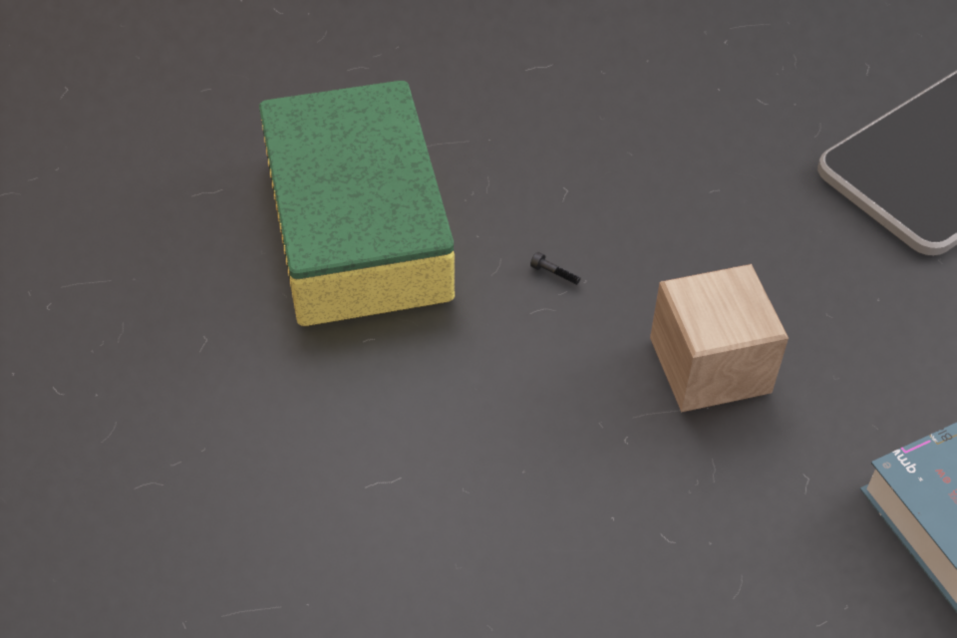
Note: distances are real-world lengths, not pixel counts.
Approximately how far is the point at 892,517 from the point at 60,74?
451 millimetres

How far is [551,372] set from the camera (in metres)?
0.57

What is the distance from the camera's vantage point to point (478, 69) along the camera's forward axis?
689 mm

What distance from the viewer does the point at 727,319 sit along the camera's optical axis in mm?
537

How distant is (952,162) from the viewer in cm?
63.7

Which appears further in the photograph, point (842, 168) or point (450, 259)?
point (842, 168)

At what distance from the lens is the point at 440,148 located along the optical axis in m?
0.65

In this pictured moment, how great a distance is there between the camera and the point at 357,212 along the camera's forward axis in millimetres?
575

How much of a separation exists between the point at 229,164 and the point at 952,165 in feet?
1.12

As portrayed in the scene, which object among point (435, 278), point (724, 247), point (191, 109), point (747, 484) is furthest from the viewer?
point (191, 109)

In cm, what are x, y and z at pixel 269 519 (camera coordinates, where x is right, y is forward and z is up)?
(-8.1, 52.5, -7.8)

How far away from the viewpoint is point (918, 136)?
0.65 metres

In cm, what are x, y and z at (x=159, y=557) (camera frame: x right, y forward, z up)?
(-12.1, 51.4, -9.0)

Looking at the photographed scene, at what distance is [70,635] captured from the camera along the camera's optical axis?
49.4 cm

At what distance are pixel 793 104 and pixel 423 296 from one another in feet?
0.73

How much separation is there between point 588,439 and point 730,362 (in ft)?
0.21

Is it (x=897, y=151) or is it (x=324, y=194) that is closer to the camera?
(x=324, y=194)
